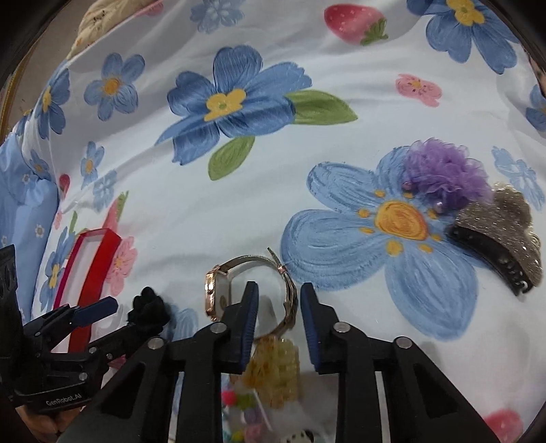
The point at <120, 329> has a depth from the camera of 11 cm.
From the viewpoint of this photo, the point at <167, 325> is 15 cm away.
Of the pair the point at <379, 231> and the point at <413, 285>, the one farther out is the point at <379, 231>.
